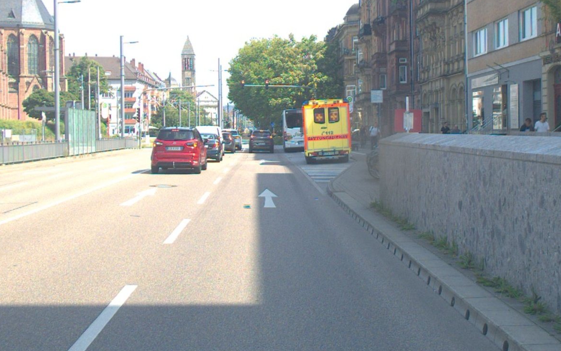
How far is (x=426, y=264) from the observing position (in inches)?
337

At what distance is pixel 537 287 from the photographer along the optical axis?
646 cm

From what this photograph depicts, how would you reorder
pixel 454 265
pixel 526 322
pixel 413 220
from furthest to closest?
pixel 413 220 → pixel 454 265 → pixel 526 322

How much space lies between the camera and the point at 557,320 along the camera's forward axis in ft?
19.3

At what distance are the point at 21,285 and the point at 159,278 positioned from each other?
140cm

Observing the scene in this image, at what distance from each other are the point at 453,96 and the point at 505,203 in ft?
155

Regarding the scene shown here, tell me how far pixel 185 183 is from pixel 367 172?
20.7 feet

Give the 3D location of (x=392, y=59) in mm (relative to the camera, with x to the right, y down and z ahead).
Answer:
(10055, -9911, 68746)

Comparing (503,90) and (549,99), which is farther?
(503,90)

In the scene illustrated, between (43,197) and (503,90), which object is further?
(503,90)

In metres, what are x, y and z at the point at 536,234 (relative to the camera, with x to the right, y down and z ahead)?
(2.17, 0.48, 6.52)

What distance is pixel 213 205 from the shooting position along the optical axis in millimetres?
16503

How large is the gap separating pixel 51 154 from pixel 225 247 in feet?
106

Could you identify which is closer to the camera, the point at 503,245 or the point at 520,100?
the point at 503,245

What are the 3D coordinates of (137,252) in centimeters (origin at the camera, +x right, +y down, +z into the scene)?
(-183, 94, 997)

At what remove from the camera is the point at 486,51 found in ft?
150

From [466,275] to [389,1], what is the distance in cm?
7151

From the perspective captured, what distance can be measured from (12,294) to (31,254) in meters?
2.42

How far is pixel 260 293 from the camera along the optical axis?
757cm

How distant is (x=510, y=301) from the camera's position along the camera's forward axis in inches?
260

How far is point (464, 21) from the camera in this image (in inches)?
1941

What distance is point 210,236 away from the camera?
1158 centimetres

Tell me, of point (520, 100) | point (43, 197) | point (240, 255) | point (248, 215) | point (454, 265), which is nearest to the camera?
point (454, 265)
